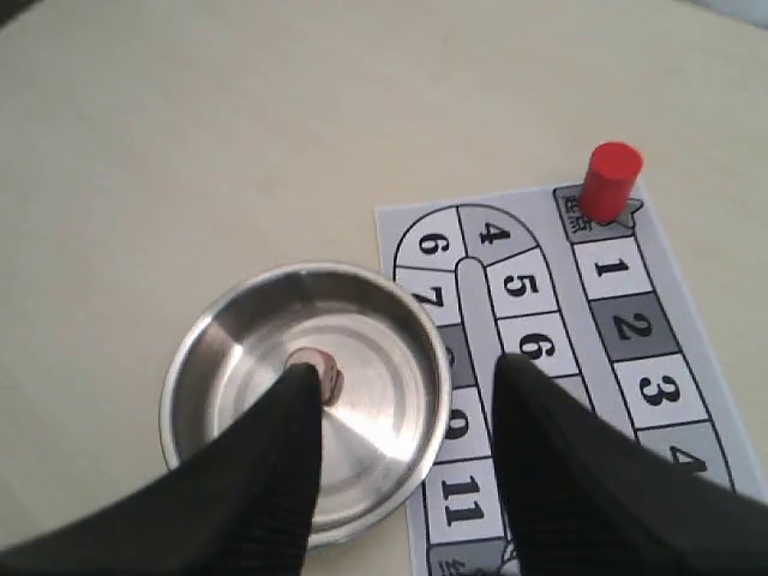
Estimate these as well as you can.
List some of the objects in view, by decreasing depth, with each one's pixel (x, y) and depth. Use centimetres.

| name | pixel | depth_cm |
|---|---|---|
| red cylinder | [615, 168] | 40.7 |
| silver metal bowl | [384, 429] | 39.0 |

